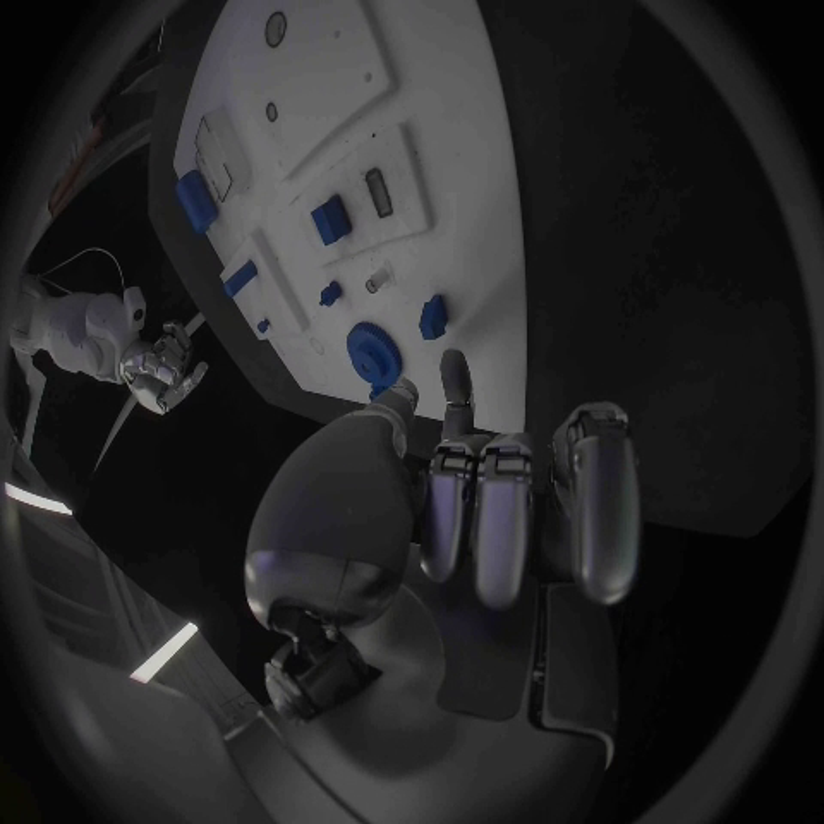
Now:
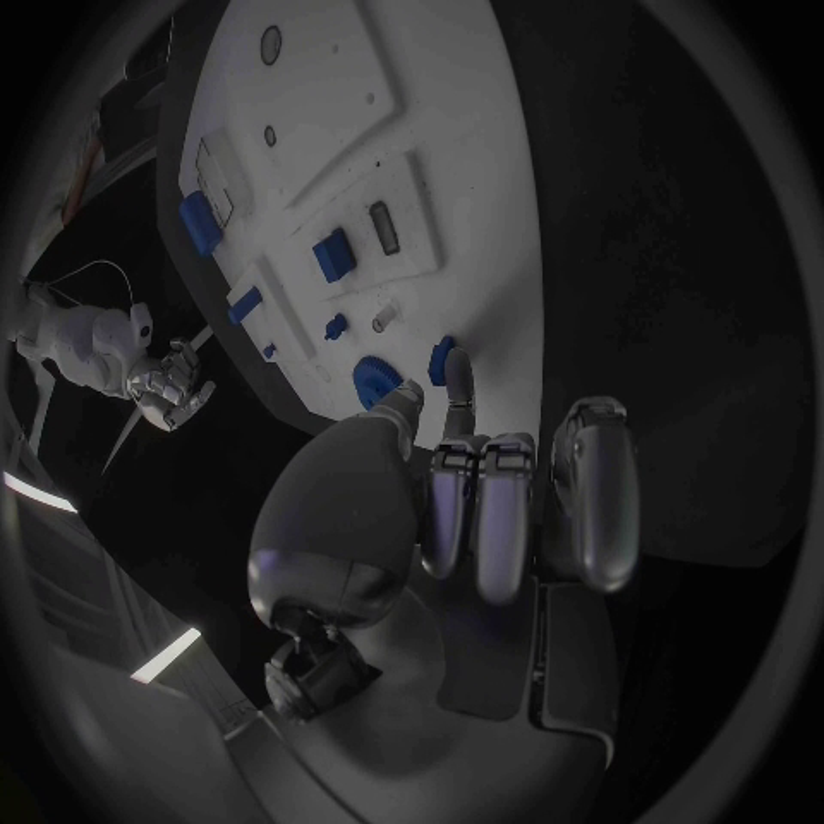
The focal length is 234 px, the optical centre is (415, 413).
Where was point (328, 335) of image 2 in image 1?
[323, 301]
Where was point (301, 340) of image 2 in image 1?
[295, 312]
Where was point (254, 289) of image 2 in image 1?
[250, 262]
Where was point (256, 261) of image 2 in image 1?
[252, 234]
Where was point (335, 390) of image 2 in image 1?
[329, 363]
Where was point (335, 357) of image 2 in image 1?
[329, 327]
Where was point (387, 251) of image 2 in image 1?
[381, 214]
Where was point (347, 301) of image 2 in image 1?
[342, 266]
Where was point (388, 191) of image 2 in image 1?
[383, 158]
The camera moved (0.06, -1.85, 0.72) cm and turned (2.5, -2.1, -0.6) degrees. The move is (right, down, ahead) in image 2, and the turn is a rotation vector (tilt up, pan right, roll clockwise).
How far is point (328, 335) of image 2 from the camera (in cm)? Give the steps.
Same point in image 1: (323, 301)
Lens distortion: too large to triangulate
Depth ≈ 19.0 cm
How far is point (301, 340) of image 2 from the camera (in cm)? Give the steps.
Same point in image 1: (295, 312)
Lens distortion: too large to triangulate
Depth ≈ 23.9 cm
